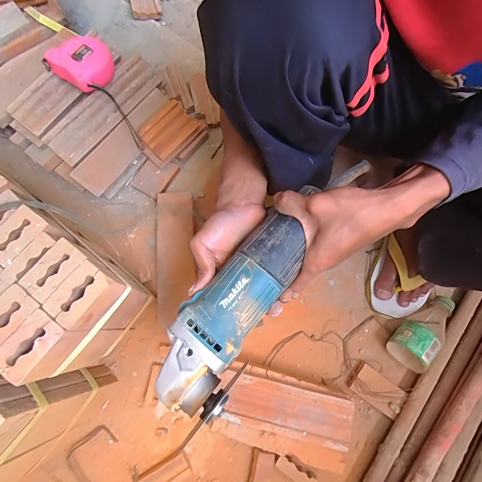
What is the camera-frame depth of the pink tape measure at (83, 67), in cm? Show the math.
Edges: (43, 60), (113, 60)
Physical span across the view ≈ 12.0 cm
Apparent span = 113 - 43 = 70 px
Focal length ≈ 310 px
Depth = focal length * physical span / apparent span = 310 * 12.0 / 70 = 53.1 cm
